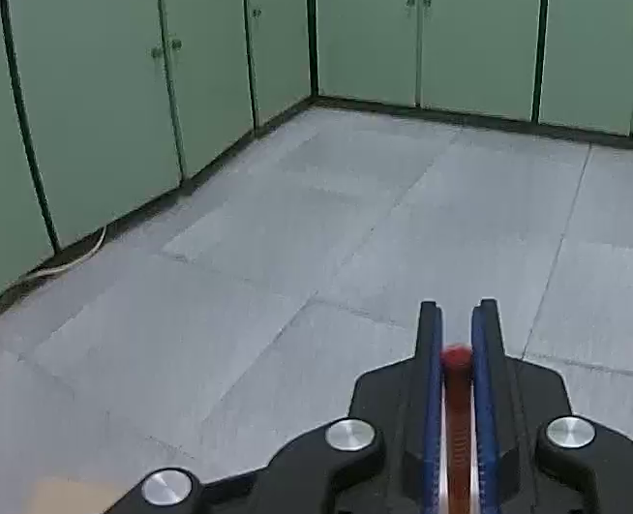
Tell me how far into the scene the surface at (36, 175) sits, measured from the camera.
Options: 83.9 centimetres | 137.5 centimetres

137.5 centimetres

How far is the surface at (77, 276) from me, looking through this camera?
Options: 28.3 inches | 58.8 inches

58.8 inches

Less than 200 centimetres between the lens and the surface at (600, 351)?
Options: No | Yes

Yes

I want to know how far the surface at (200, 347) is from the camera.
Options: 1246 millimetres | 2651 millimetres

1246 millimetres

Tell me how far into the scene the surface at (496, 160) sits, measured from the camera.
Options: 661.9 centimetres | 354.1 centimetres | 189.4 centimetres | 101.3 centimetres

189.4 centimetres

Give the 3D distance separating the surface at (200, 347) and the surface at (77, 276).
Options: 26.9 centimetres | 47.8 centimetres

47.8 centimetres

